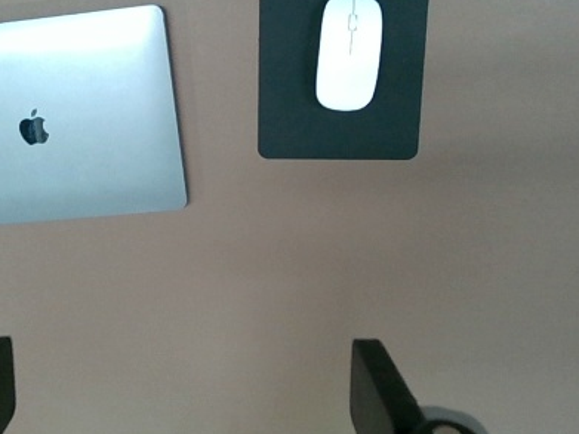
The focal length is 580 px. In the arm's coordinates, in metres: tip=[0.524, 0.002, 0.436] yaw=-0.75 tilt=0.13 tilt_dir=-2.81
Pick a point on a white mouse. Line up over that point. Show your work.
White mouse: pixel (350, 45)
Spot straight below the gripper: (233, 127)
Error right in the image: about 0.113 m
Error up in the image: about 0.084 m
Image right, in the arm's axes = (cos(yaw), sin(yaw)) = (cos(-0.75), sin(-0.75)) = (0.732, -0.682)
Image up, in the arm's axes = (-sin(yaw), cos(yaw)) = (0.682, 0.732)
Move = error right * image right + error up * image up = 0.113 * (0.732, -0.682) + 0.084 * (0.682, 0.732) = (0.140, -0.016) m
Target = tip + move = (0.524, 0.002) + (0.140, -0.016) = (0.664, -0.014) m
Length of the move = sqrt(0.140^2 + (-0.016)^2) = 0.141 m
Lined up to begin with (within 0.02 m)? 0.141 >= 0.02, so no
